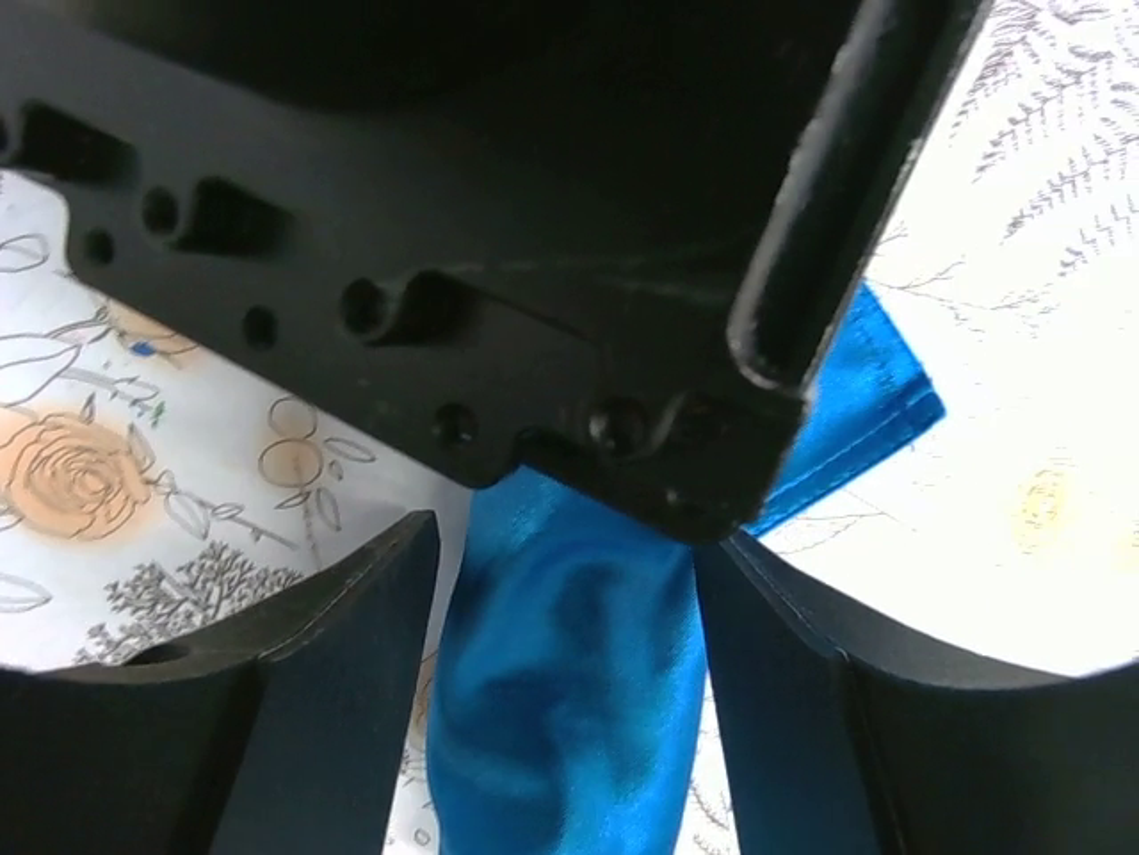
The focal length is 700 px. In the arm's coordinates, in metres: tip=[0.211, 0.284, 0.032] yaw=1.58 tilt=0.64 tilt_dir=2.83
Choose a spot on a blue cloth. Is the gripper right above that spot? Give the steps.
Blue cloth: pixel (566, 699)
Where the gripper would land: (563, 525)
Gap right in the image: about -0.002 m
Gap up in the image: about -0.033 m
Image right, in the arm's axes = (cos(yaw), sin(yaw)) = (cos(1.58), sin(1.58)) = (-0.009, 1.000)
Image up, in the arm's axes = (-sin(yaw), cos(yaw)) = (-1.000, -0.009)
Move = gap right * image right + gap up * image up = -0.002 * (-0.009, 1.000) + (-0.033) * (-1.000, -0.009) = (0.033, -0.002) m
Goal = tip + move = (0.211, 0.284) + (0.033, -0.002) = (0.244, 0.282) m
Distance to move = sqrt(0.033^2 + (-0.002)^2) = 0.033 m
Lined up (within 0.02 m)? 0.033 >= 0.02, so no
